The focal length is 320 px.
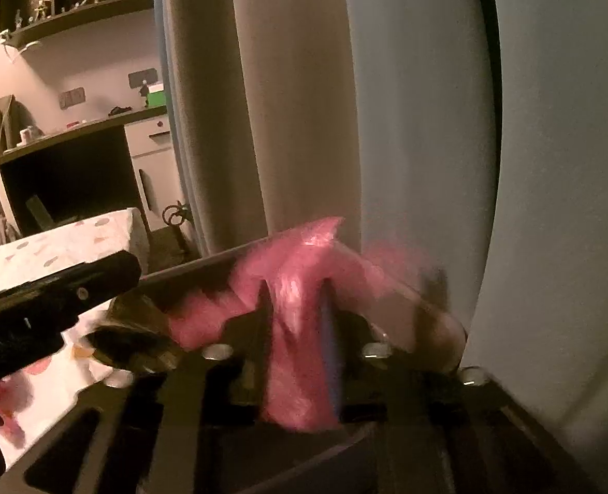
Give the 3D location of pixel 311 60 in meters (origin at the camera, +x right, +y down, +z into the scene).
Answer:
(0.008, -0.165, 0.251)

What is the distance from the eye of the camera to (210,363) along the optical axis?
0.08 metres

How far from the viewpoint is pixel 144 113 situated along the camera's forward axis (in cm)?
116.8

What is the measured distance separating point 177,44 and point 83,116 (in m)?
1.72

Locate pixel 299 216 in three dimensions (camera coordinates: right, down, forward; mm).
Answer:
(-5, -34, 353)

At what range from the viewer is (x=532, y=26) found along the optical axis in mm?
74

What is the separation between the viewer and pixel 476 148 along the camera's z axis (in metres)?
0.15

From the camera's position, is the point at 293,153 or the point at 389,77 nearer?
the point at 389,77

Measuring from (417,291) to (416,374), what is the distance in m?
0.18

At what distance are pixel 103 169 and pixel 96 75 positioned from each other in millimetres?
696

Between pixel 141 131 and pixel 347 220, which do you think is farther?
pixel 141 131

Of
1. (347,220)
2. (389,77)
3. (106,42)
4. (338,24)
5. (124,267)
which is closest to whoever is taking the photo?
(124,267)

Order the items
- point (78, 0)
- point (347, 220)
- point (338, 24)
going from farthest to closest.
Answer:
point (78, 0), point (347, 220), point (338, 24)

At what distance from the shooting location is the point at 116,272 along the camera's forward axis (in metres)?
0.13

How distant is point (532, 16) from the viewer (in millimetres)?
71

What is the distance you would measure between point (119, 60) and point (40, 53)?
0.56 m

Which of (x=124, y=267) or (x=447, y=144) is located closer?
(x=124, y=267)

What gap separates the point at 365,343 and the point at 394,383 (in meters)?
0.02

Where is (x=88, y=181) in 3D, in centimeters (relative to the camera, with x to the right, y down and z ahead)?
(-107.4, -29.9, 131.1)

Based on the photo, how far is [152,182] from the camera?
131.4cm

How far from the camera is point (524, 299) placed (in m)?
0.12

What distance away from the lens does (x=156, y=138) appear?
1.23 m

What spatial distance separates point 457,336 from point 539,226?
0.384 ft
